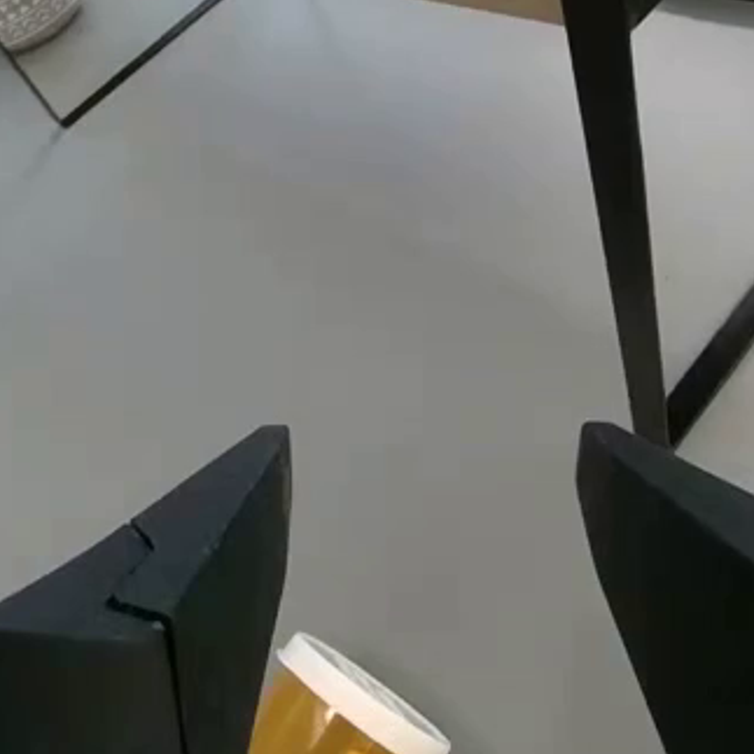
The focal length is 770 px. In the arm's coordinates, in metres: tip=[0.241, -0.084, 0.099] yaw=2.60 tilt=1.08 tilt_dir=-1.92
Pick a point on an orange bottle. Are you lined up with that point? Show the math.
Orange bottle: pixel (337, 710)
Spot straight below the gripper: (578, 683)
Offset right in the picture ≈ -0.049 m
Offset up in the picture ≈ -0.011 m
Picture right, in the arm's axes = (cos(yaw), sin(yaw)) = (cos(2.60), sin(2.60)) = (-0.857, 0.516)
Picture up, in the arm's axes = (-sin(yaw), cos(yaw)) = (-0.516, -0.857)
Move = offset right × picture right + offset up × picture up = -0.049 × (-0.857, 0.516) + (-0.011) × (-0.516, -0.857) = (0.048, -0.016) m
Goal = tip + move = (0.241, -0.084) + (0.048, -0.016) = (0.289, -0.100) m
Length of the move = √(0.048² + (-0.016)²) = 0.051 m
Lined up (within 0.02 m)? 0.051 ≥ 0.02, so no
